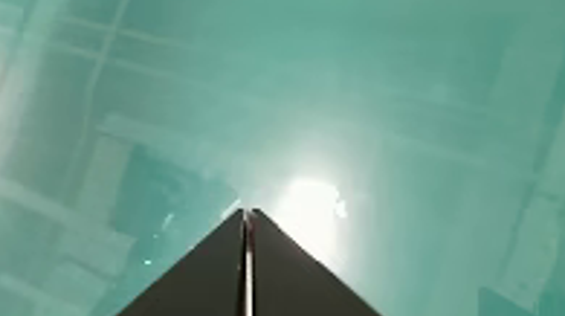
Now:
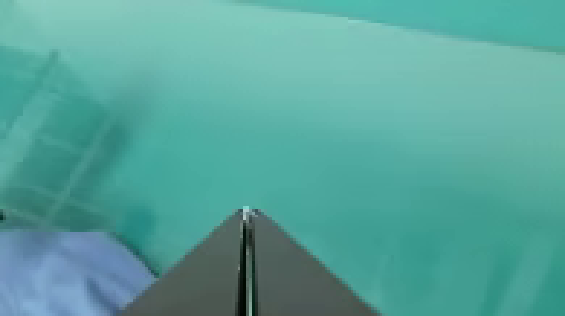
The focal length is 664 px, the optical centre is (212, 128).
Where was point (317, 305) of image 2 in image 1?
on the gripper
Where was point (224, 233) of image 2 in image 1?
on the gripper
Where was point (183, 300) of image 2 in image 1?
on the gripper
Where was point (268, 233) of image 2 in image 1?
on the gripper
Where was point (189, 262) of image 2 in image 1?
on the gripper
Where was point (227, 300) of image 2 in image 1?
on the gripper
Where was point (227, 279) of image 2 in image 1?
on the gripper
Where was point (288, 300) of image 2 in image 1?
on the gripper
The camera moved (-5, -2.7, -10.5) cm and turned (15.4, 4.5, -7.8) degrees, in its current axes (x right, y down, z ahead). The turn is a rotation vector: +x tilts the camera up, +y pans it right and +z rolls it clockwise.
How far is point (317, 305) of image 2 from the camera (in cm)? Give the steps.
In image 1: it moves with the camera, so can't triangulate
Depth by eye ≈ 11.2 cm
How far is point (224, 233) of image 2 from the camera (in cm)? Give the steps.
In image 1: it moves with the camera, so can't triangulate
Depth by eye ≈ 14.9 cm
